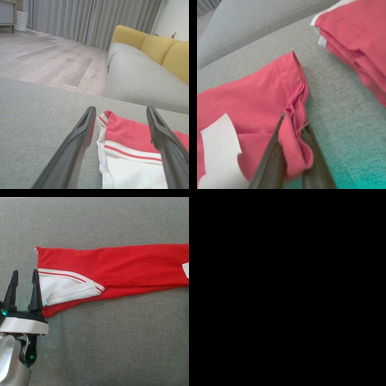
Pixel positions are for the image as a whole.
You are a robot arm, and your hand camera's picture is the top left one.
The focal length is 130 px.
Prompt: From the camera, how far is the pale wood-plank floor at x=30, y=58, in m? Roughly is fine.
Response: 1.63 m

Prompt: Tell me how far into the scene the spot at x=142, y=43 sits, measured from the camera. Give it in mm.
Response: 2457 mm

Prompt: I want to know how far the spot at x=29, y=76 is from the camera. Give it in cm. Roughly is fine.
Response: 120 cm

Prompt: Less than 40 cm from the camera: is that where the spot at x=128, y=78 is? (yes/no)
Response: no

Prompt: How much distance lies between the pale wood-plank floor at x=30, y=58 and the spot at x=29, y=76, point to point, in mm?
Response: 539 mm

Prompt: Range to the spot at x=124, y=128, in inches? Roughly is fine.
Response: 7 in

